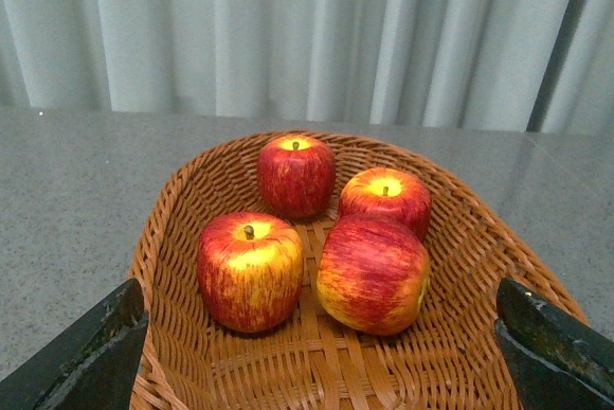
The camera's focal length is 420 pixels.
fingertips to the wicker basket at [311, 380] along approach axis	78 millimetres.
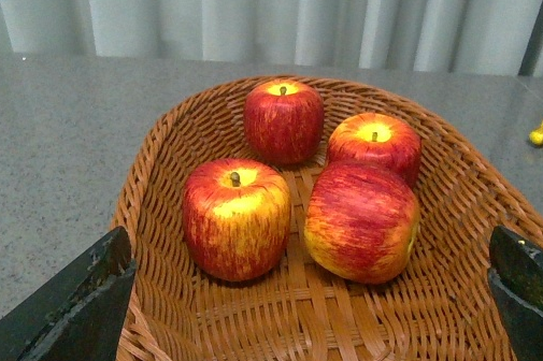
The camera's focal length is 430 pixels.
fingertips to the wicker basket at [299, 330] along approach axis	77 millimetres.
